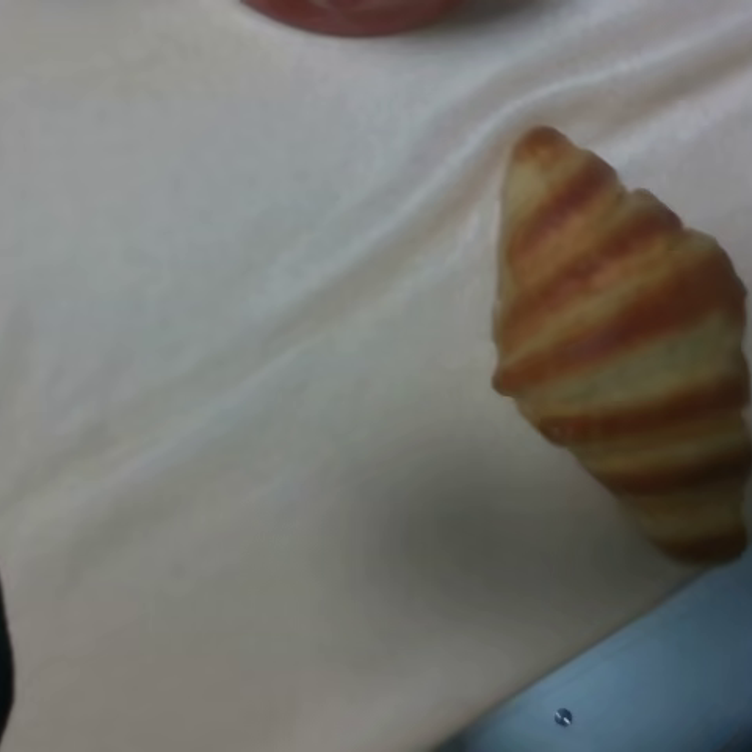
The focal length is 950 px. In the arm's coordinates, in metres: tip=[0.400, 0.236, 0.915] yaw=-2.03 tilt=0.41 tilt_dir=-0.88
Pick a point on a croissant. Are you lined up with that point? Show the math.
Croissant: at (619, 306)
Spot straight below the gripper: (255, 450)
Gap right in the image ≈ 0.108 m
Gap up in the image ≈ 0.046 m
Image right, in the arm's axes = (cos(yaw), sin(yaw)) = (cos(-2.03), sin(-2.03)) = (-0.443, -0.896)
Image up, in the arm's axes = (-sin(yaw), cos(yaw)) = (0.896, -0.443)
Move = gap right × image right + gap up × image up = 0.108 × (-0.443, -0.896) + 0.046 × (0.896, -0.443) = (-0.007, -0.117) m
Goal = tip + move = (0.400, 0.236) + (-0.007, -0.117) = (0.393, 0.119) m
Length of the move = √((-0.007)² + (-0.117)²) = 0.117 m
Lined up (within 0.02 m)? 0.117 ≥ 0.02, so no
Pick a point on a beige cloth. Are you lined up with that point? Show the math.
Beige cloth: at (168, 243)
Spot straight below the gripper: (255, 450)
Gap right in the image ≈ -0.028 m
Gap up in the image ≈ 0.071 m
Image right, in the arm's axes = (cos(yaw), sin(yaw)) = (cos(-2.03), sin(-2.03)) = (-0.443, -0.896)
Image up, in the arm's axes = (-sin(yaw), cos(yaw)) = (0.896, -0.443)
Move = gap right × image right + gap up × image up = -0.028 × (-0.443, -0.896) + 0.071 × (0.896, -0.443) = (0.076, -0.006) m
Goal = tip + move = (0.400, 0.236) + (0.076, -0.006) = (0.476, 0.230) m
Length of the move = √(0.076² + (-0.006)²) = 0.076 m
Lined up (within 0.02 m)? 0.076 ≥ 0.02, so no
